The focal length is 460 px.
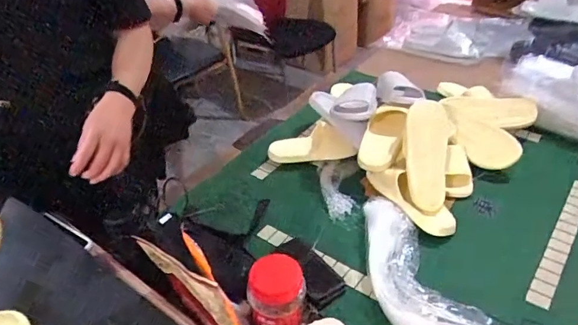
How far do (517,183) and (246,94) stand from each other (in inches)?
78.17

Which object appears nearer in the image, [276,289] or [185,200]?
[276,289]

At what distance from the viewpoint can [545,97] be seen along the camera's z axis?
3.942 ft

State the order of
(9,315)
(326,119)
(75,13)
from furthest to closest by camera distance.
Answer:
1. (326,119)
2. (75,13)
3. (9,315)

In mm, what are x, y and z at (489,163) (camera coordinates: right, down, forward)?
(487, 4, 1093)

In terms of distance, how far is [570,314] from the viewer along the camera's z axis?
95.9 centimetres

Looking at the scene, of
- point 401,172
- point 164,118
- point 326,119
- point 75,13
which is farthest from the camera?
point 164,118

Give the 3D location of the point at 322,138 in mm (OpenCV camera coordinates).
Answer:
(87, -62, 1175)

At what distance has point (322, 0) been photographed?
2.475 meters

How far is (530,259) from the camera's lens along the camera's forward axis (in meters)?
1.002

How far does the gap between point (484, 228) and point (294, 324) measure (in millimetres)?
520

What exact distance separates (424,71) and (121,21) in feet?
3.494

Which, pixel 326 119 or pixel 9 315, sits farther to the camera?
pixel 326 119

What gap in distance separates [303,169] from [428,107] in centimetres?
34.0

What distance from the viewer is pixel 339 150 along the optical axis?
1.171m

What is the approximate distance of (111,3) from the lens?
35.49 inches

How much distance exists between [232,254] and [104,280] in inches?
8.98

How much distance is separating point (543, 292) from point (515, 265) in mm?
179

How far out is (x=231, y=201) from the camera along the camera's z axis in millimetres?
1109

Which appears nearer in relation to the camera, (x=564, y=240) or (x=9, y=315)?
(x=9, y=315)

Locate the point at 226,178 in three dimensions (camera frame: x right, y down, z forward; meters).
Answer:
(-0.154, 0.040, 1.135)

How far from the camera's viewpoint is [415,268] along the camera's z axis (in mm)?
867

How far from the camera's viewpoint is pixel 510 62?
60.24 inches
